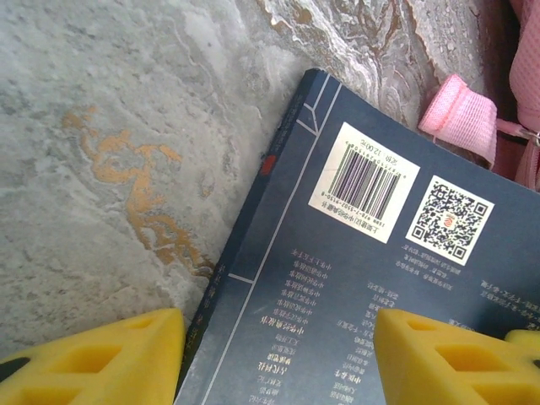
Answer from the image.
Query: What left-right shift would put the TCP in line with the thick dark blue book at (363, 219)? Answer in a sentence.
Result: Measured left/right from the fingertips, the thick dark blue book at (363, 219) sits 2.8 cm to the right.
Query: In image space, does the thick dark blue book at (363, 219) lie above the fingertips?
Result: Yes.
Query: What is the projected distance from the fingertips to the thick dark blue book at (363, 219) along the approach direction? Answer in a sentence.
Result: Along the gripper's pointing direction, the thick dark blue book at (363, 219) lies ahead of the fingertips by 2.9 cm.
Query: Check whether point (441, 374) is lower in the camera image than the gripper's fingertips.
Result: Yes.
